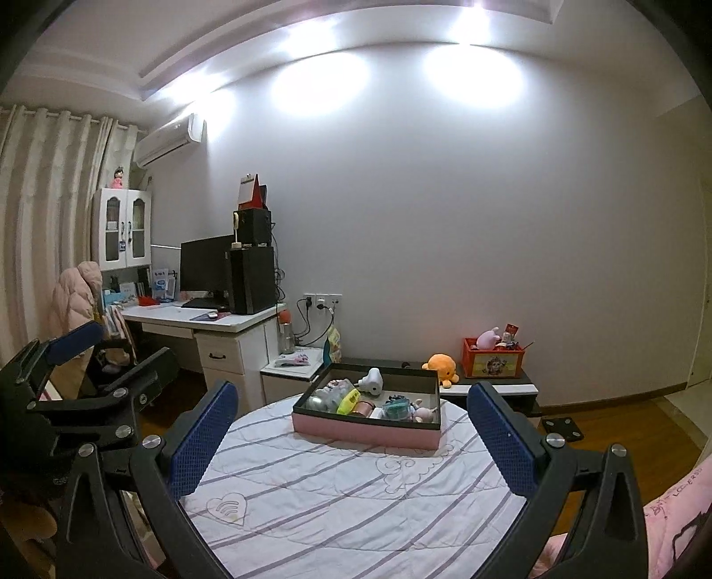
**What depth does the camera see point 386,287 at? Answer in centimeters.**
~155.3 centimeters.

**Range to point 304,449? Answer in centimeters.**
~44.1 centimeters.

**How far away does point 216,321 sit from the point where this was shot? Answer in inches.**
~51.1 inches.

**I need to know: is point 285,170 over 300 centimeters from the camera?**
No.

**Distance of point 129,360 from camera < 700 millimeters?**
No.

